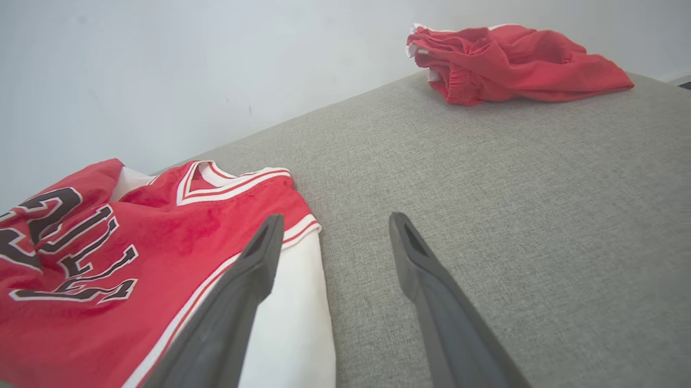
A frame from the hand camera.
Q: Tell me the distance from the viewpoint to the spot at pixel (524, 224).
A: roughly 15.3 centimeters
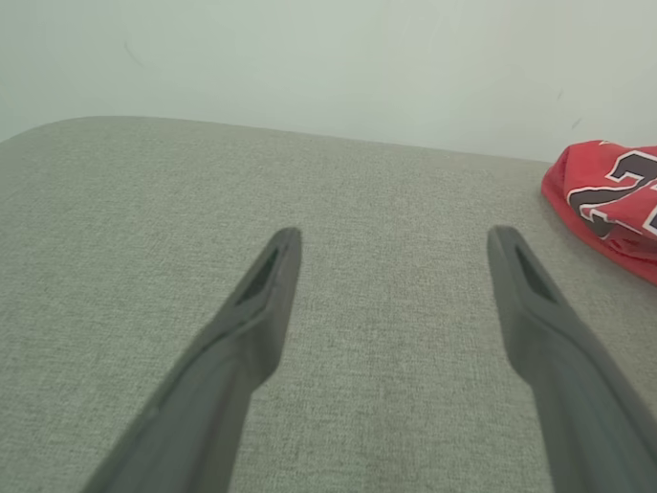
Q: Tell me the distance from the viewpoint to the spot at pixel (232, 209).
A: roughly 33.0 centimeters
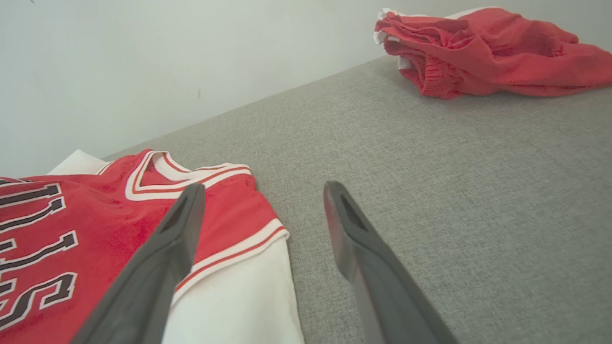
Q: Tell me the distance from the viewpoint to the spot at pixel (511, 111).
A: roughly 24.9 centimeters
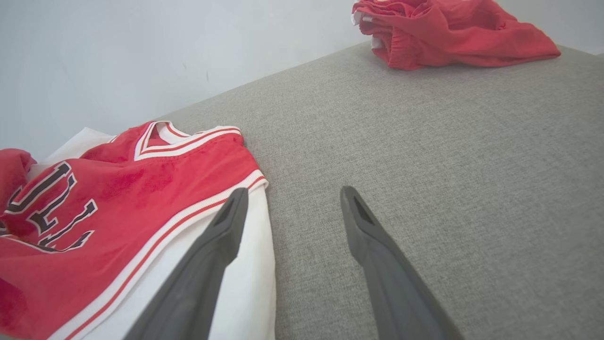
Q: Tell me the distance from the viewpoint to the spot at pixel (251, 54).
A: roughly 50.2 centimeters
